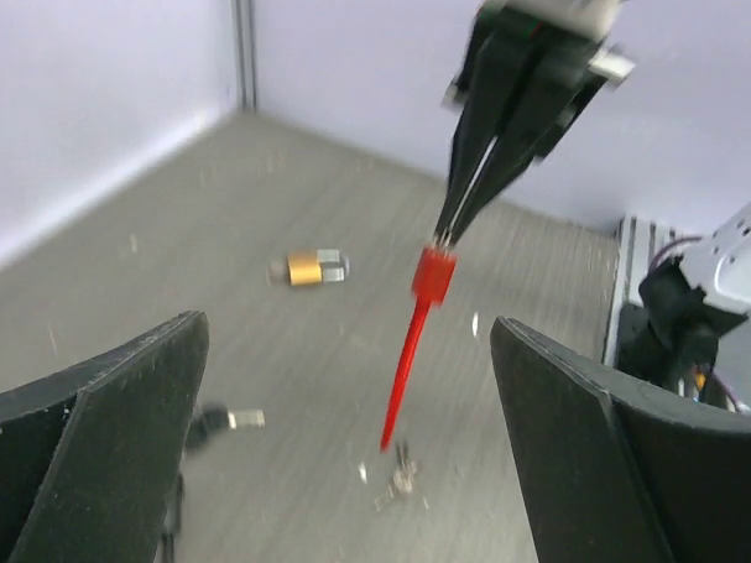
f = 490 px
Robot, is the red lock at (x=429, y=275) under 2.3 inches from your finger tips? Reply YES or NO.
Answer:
NO
